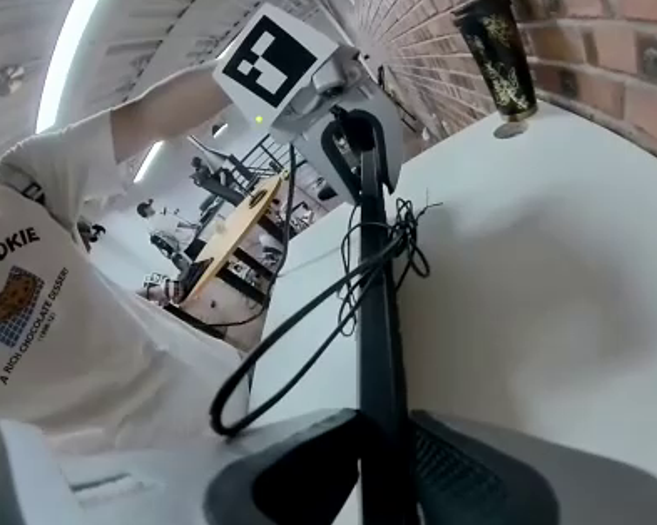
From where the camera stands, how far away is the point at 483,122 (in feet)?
1.238

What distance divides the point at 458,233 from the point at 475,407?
19.3cm

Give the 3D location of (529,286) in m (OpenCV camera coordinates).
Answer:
(0.170, 0.018, 0.172)

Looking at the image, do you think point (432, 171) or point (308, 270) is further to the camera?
point (308, 270)

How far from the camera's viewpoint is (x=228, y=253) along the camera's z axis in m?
1.204

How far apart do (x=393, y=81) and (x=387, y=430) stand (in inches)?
132.19

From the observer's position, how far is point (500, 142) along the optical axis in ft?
1.024

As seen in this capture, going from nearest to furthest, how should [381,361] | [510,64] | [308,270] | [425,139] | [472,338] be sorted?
[381,361] < [472,338] < [510,64] < [308,270] < [425,139]

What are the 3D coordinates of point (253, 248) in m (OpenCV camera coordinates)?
(-0.837, -0.161, 2.843)

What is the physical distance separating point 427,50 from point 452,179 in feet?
2.829

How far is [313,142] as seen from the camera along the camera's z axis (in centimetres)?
23.9

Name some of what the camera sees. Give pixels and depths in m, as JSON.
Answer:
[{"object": "keyboard", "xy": [378, 345], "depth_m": 0.111}]

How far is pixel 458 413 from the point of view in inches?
6.09

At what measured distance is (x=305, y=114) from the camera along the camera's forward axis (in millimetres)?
215

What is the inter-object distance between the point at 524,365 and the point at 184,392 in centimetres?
43.0

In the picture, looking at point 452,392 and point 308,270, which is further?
point 308,270

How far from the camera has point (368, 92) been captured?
20.7cm

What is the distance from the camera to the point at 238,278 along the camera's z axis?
156.1cm
